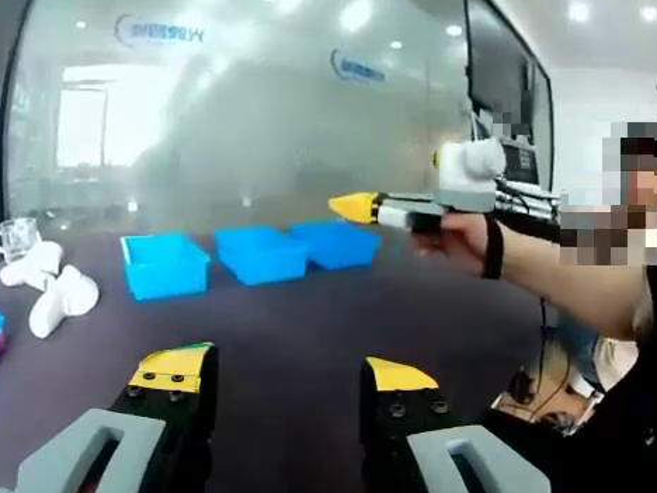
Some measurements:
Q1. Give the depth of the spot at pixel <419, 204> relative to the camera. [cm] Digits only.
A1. 30.1

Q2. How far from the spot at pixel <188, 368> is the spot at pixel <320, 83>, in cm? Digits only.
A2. 90.3

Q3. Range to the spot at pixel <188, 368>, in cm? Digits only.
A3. 8.3

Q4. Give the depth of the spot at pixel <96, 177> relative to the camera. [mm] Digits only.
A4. 526

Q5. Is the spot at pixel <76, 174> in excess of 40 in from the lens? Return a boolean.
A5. false

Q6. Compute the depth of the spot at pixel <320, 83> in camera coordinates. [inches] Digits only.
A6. 31.9

